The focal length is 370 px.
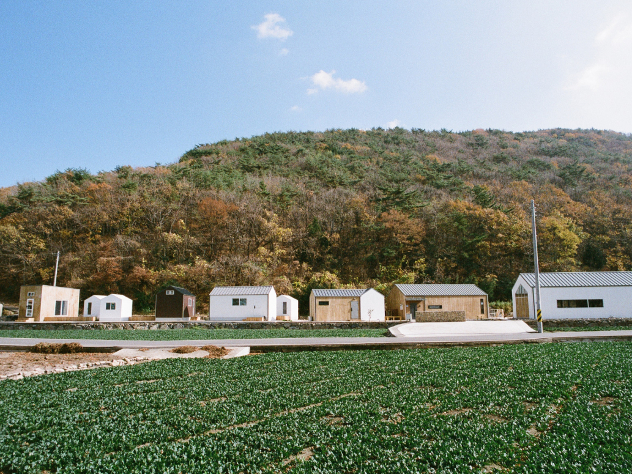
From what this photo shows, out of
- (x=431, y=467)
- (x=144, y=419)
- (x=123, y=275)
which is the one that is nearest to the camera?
(x=431, y=467)

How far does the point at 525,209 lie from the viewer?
35.7 m

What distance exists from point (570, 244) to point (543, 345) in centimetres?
2315

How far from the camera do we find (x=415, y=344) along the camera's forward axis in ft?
41.6

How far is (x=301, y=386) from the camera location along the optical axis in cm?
727

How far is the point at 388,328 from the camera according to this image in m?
20.6

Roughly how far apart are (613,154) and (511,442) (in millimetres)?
70710

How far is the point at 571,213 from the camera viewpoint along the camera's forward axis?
33.9 m

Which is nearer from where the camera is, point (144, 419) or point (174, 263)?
point (144, 419)

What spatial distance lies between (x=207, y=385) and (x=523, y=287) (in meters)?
22.9

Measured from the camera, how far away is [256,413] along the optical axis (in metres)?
5.65

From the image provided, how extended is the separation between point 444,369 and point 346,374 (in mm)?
2403

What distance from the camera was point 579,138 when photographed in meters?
68.3

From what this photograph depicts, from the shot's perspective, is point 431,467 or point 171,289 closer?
point 431,467

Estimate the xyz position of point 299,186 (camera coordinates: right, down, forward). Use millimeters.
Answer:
(-1830, -5721, 41619)

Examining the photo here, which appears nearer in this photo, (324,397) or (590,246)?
(324,397)

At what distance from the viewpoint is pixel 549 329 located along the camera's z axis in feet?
62.5

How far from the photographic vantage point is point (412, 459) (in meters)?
3.90

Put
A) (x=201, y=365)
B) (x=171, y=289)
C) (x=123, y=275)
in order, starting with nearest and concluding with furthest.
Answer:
(x=201, y=365), (x=171, y=289), (x=123, y=275)

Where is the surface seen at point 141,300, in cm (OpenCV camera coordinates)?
(-1492, 547, 3181)

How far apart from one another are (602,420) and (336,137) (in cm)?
6667

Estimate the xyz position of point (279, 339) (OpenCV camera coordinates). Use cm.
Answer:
(-142, 406, 1454)

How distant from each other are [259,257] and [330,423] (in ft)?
93.9
